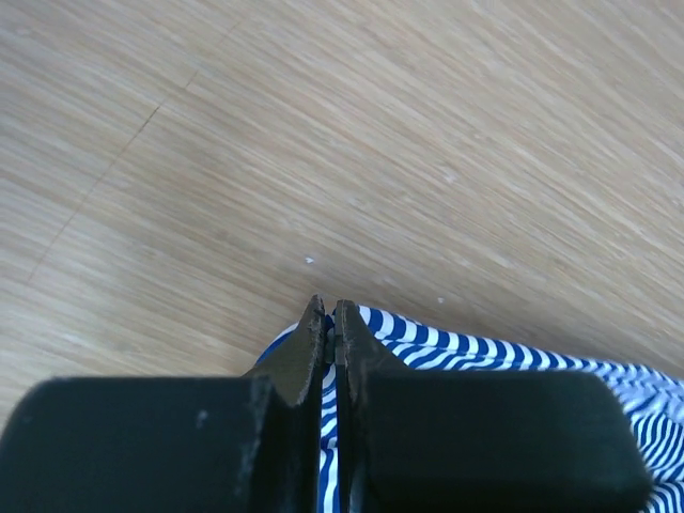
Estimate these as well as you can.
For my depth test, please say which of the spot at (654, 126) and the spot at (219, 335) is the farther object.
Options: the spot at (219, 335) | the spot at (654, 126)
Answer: the spot at (654, 126)
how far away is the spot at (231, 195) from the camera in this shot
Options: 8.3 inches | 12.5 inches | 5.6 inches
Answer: 8.3 inches
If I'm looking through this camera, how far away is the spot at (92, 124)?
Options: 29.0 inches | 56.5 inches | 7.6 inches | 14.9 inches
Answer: 7.6 inches
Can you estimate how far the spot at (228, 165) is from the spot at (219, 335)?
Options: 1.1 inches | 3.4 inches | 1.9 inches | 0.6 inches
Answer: 3.4 inches
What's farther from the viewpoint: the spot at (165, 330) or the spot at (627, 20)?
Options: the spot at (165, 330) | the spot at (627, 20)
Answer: the spot at (627, 20)
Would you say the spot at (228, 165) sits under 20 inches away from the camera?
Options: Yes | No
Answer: Yes
